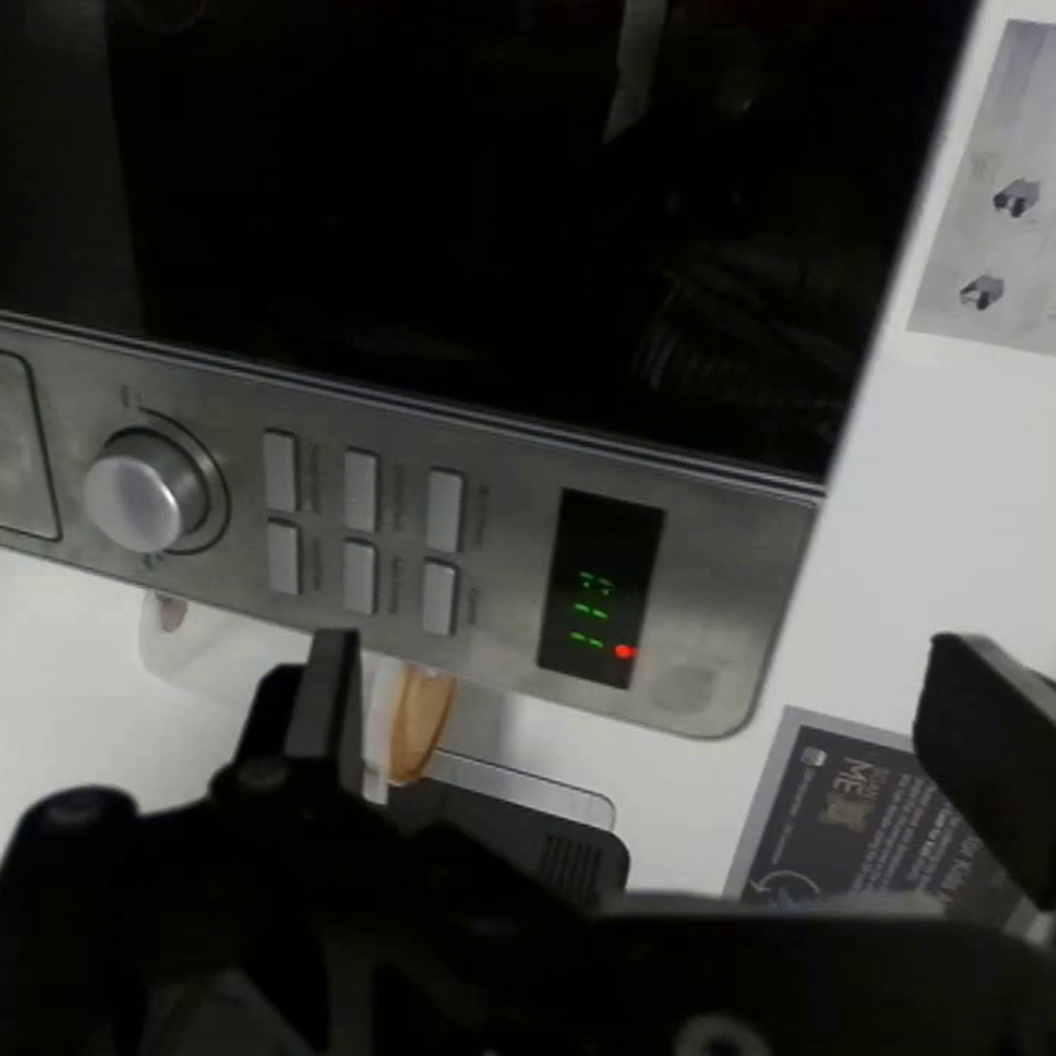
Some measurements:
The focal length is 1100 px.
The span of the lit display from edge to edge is 0.023 m.
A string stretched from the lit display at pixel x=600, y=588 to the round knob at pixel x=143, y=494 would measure 0.119 m.
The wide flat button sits 0.305 m from the camera.
